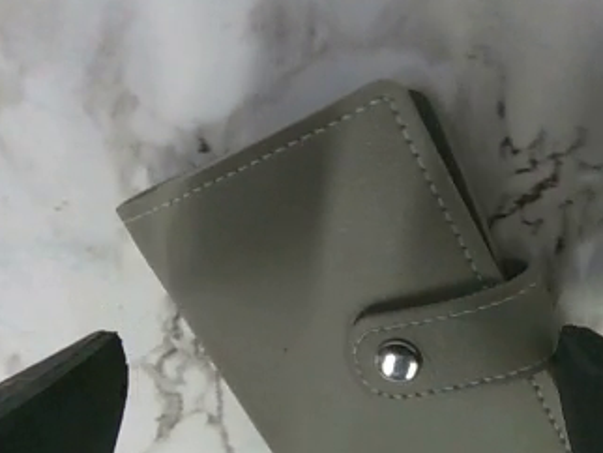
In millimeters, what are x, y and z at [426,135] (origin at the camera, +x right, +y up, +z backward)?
(24, 17, -139)

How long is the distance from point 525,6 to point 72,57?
0.101 m

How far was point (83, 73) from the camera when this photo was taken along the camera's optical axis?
0.174 meters

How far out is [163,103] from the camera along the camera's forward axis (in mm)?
170

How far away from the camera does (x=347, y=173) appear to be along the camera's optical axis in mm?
146

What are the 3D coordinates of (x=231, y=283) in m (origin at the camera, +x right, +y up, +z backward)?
(-0.015, -0.013, -0.165)

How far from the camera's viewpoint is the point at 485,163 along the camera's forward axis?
150mm

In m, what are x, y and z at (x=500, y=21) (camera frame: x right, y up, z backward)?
(0.038, 0.039, -0.137)

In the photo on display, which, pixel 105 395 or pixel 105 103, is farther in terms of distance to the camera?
pixel 105 103

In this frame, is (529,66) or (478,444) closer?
(529,66)

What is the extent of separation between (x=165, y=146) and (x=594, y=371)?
10.7cm

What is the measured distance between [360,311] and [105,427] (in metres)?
0.056

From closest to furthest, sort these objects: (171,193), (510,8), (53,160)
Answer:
(510,8)
(171,193)
(53,160)

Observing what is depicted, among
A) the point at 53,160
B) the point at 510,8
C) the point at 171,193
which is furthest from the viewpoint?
the point at 53,160

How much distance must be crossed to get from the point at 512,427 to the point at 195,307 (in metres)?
0.076

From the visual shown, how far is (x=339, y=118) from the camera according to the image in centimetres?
14.2

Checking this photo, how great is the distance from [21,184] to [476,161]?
11.7 centimetres

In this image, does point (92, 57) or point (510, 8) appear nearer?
point (510, 8)

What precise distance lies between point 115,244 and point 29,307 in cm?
4.1

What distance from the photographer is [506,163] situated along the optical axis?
14.9 cm

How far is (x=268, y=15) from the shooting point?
152 millimetres

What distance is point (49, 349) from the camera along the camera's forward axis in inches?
8.67

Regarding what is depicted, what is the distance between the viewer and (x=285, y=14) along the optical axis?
15.1cm
